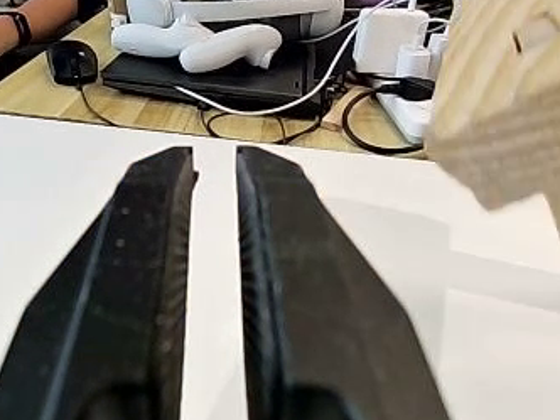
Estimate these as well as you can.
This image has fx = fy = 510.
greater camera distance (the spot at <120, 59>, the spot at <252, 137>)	The spot at <120, 59>
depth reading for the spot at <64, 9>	834 millimeters
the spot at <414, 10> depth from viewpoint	609 millimeters
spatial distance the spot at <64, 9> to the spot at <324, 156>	619 millimeters
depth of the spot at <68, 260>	64 millimeters
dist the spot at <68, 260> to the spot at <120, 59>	607 millimeters
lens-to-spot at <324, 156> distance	494 millimeters
